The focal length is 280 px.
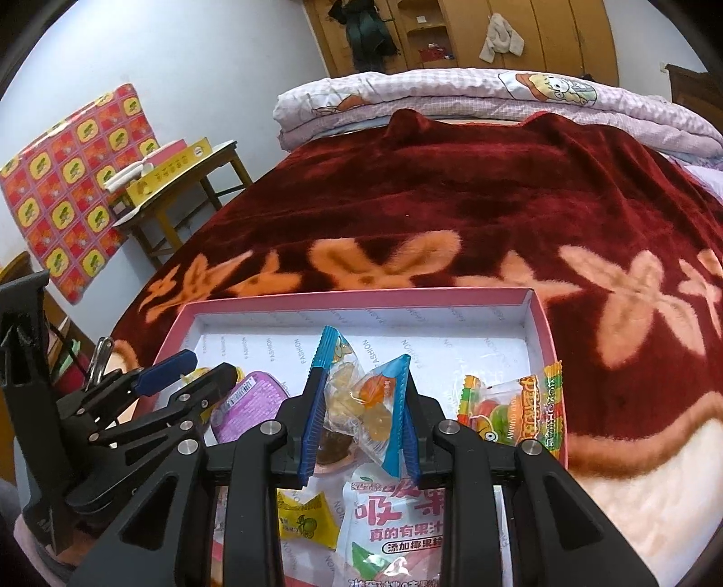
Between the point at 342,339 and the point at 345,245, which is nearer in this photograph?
the point at 342,339

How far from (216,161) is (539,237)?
130.9cm

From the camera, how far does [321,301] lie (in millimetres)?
186

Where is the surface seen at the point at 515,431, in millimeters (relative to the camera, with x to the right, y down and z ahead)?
(67, 56, 100)

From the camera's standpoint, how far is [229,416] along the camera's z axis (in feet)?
0.499

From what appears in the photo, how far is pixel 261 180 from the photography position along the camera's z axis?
61.4 centimetres

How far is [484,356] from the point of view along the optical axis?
155 mm

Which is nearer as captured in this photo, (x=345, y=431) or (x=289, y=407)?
(x=289, y=407)

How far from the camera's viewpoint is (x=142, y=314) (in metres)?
0.305

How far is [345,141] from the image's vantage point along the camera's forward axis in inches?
24.31

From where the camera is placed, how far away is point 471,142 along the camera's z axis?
17.67 inches

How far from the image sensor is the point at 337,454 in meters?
0.132

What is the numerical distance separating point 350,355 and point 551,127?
652 millimetres

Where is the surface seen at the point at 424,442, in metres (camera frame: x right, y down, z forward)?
(0.018, 0.041, 0.072)

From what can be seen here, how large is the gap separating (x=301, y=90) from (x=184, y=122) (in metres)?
0.971

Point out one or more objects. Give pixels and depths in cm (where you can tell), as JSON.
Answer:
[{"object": "clear blue-edged candy bag", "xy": [361, 399]}, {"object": "white juice pouch", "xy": [392, 519], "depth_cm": 8.7}, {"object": "burger gummy pack", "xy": [514, 413], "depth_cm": 10.4}]

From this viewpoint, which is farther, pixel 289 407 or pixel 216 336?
pixel 216 336
